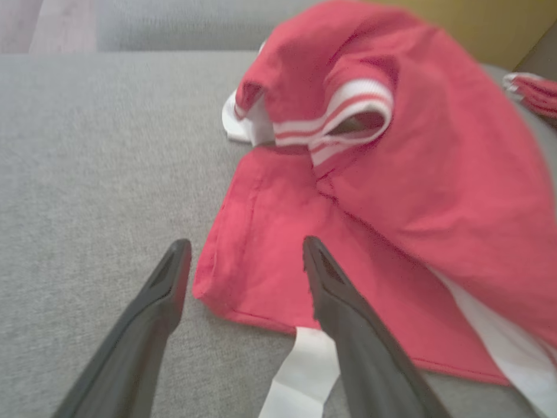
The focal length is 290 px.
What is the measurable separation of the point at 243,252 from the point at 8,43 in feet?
4.208

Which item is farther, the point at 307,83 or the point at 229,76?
the point at 229,76

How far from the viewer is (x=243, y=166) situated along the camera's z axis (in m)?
0.176

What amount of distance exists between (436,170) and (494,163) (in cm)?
3.5

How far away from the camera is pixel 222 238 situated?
0.139 meters

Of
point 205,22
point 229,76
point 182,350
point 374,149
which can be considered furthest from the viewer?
point 205,22

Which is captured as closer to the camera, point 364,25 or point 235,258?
point 235,258

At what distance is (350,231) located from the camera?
0.580 feet

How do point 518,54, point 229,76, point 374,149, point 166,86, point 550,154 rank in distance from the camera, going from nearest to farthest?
point 374,149 → point 166,86 → point 229,76 → point 550,154 → point 518,54

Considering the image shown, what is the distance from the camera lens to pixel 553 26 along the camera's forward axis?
0.666 m

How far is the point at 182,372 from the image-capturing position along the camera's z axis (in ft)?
0.385

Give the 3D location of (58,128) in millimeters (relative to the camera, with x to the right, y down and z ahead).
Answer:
(-151, -56, 182)

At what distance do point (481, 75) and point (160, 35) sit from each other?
1.465ft

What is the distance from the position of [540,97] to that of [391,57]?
0.374m

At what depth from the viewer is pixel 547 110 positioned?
1.229 ft

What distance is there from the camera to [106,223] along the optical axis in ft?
0.483

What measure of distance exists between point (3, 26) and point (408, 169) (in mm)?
1447

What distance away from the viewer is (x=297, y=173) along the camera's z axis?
0.598ft

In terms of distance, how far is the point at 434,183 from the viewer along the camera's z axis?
0.145 meters

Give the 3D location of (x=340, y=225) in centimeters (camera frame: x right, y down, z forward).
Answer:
(3.6, 1.0, 17.7)

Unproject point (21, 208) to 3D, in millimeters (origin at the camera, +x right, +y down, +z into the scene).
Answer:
(-140, -1, 140)

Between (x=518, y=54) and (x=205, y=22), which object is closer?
(x=205, y=22)
